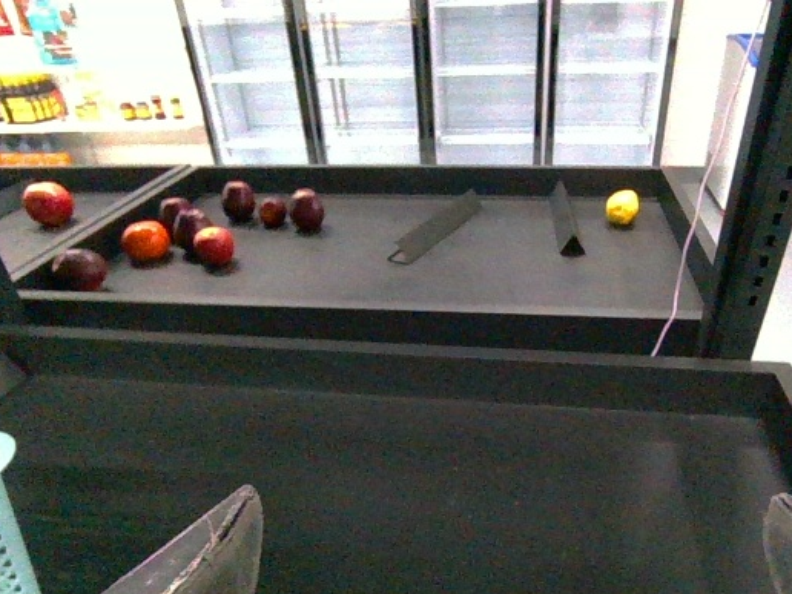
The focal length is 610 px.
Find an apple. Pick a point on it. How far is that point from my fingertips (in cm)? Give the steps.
Where the fingertips would meet: pixel (510, 513), depth ≈ 10.0 cm
Apple: pixel (48, 200), depth ≈ 138.1 cm
Forward = object depth − fingertip depth = 138.1 − 10.0 = 128.1 cm
Right of the fingertips ≈ -95.3 cm
Down from the fingertips ≈ -42.3 cm
Distance = √(forward² + right² + down²) = √(128.1² + (-95.3)² + (-42.3)²) = 165.2 cm
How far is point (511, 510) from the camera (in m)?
0.655
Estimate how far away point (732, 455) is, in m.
0.724
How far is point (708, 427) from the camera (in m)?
0.765
